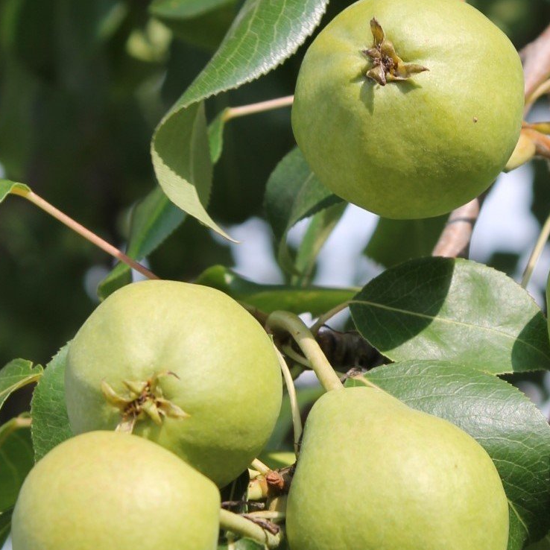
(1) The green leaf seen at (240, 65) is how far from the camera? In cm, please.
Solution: The camera is 46.5 cm from the green leaf seen at (240, 65).
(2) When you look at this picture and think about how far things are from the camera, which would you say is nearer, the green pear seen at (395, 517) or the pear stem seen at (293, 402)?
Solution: The green pear is closer.
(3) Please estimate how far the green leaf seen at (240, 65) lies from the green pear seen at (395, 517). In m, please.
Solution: 0.152 m or so.
